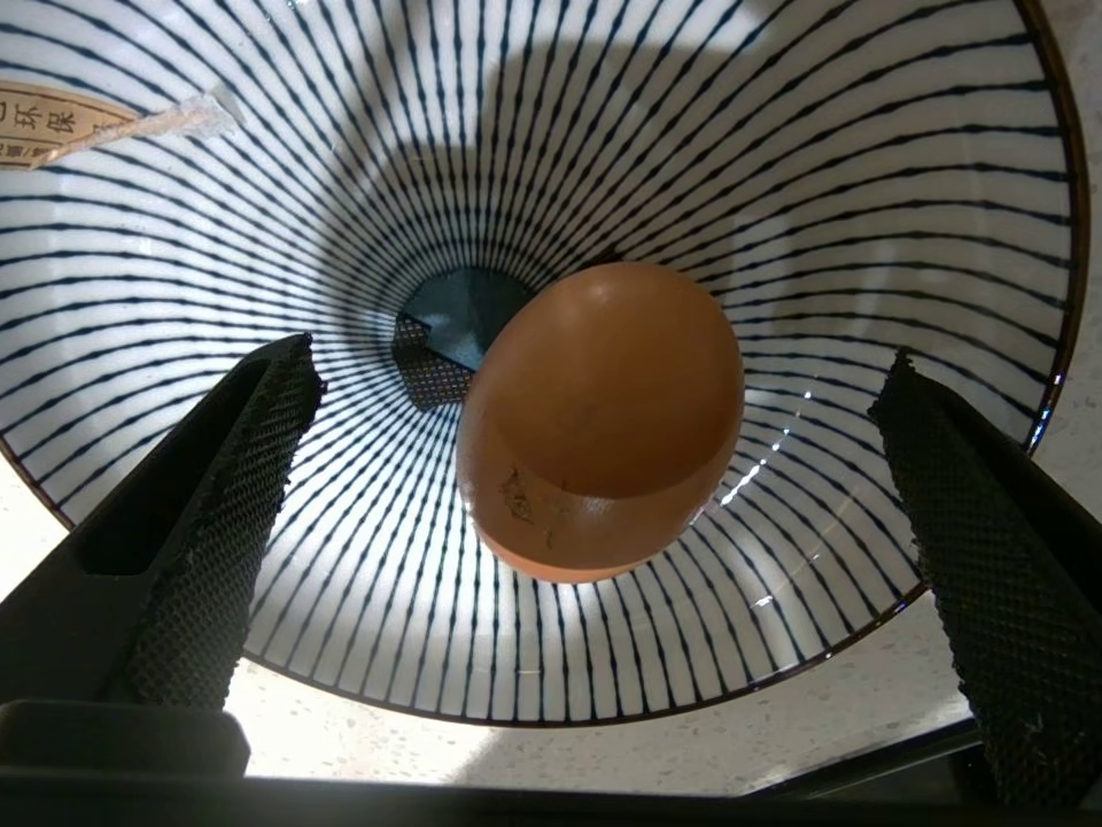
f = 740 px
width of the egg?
41 mm

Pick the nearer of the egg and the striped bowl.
The egg

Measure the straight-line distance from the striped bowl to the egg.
93 mm

